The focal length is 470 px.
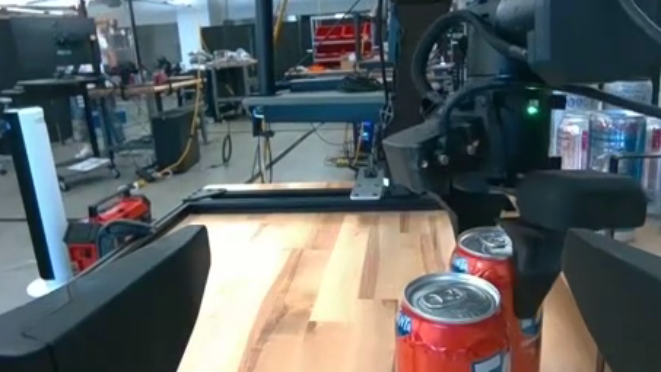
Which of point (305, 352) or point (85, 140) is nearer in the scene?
point (305, 352)

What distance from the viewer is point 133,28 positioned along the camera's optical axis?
481.9 cm

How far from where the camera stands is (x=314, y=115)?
1212mm

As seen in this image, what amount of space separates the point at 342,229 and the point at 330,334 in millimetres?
267

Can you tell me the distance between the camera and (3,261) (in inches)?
109.54

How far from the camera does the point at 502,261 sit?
1.002 ft

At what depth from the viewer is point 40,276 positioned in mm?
2528

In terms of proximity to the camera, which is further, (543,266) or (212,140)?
(212,140)

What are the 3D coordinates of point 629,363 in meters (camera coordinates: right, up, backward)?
(0.055, -0.033, -0.086)

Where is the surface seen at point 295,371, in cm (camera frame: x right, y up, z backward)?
(-2.9, -15.7, -40.9)

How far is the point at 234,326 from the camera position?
484 millimetres

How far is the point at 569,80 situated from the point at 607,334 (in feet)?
0.519

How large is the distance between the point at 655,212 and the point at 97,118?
17.189 ft

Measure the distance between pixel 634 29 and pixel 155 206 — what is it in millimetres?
3411

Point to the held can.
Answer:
[488, 256]

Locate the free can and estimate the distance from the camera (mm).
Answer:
(454, 345), 243 mm

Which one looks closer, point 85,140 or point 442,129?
point 442,129

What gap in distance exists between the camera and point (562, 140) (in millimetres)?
568

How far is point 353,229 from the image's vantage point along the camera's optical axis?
27.93 inches
